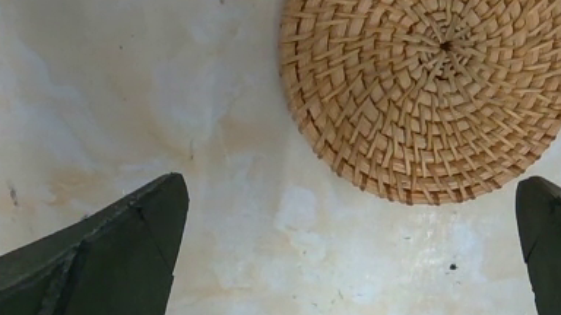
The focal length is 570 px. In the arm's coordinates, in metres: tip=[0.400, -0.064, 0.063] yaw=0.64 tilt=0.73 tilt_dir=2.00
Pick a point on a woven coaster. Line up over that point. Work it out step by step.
Woven coaster: at (436, 38)
Going straight down, the gripper lands at: (330, 156)
Error right in the picture ≈ 0.035 m
Error up in the picture ≈ 0.039 m
Picture right, in the arm's axes = (cos(yaw), sin(yaw)) = (cos(0.64), sin(0.64)) = (0.802, 0.597)
Picture up, in the arm's axes = (-sin(yaw), cos(yaw)) = (-0.597, 0.802)
Move = error right · picture right + error up · picture up = 0.035 · (0.802, 0.597) + 0.039 · (-0.597, 0.802) = (0.005, 0.052) m
Target = tip + move = (0.400, -0.064) + (0.005, 0.052) = (0.405, -0.012) m
Distance to move = √(0.005² + 0.052²) = 0.052 m
Lined up before the move (within 0.02 m)? 0.052 ≥ 0.02, so no
